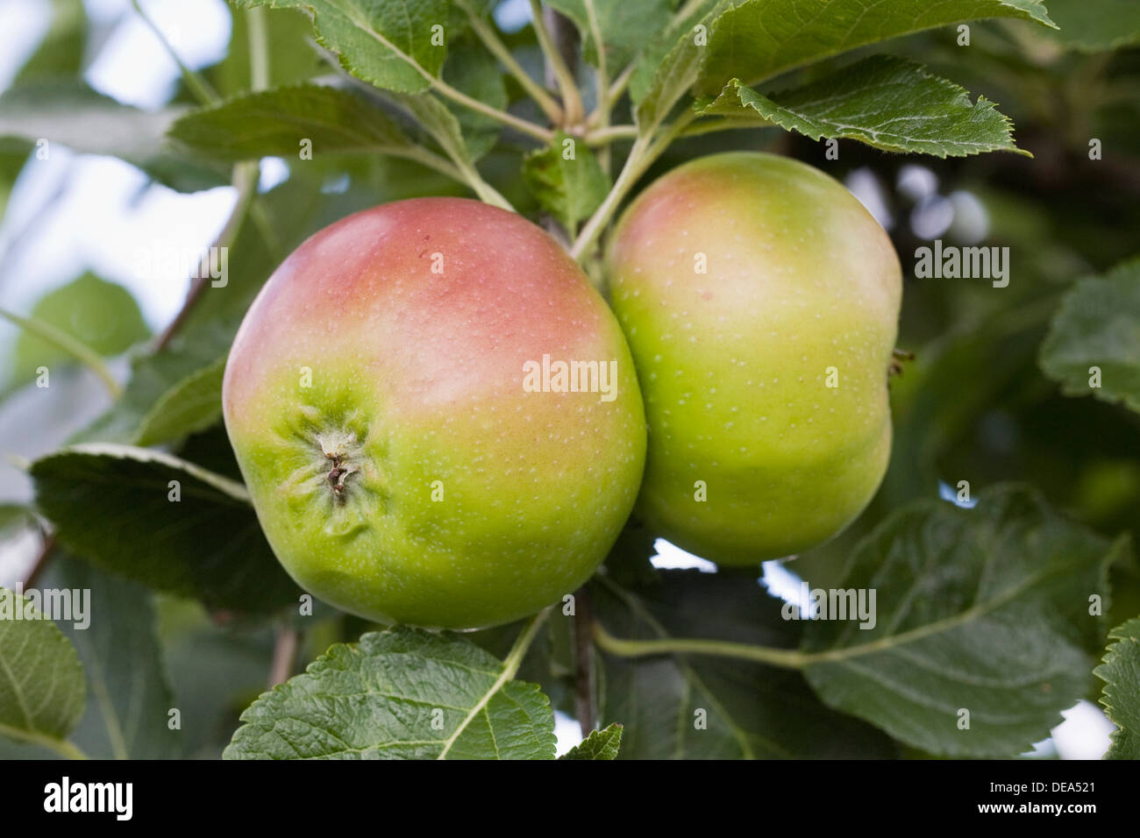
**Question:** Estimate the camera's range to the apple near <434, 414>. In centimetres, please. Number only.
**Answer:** 23.9

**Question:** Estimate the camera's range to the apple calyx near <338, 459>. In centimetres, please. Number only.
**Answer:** 24.8

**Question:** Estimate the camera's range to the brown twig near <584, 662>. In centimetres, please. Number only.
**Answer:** 30.0

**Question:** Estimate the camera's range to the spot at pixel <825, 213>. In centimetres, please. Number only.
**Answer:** 26.4

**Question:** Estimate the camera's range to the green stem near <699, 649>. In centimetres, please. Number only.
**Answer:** 31.7

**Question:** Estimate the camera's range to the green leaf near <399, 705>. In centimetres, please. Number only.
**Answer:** 25.9

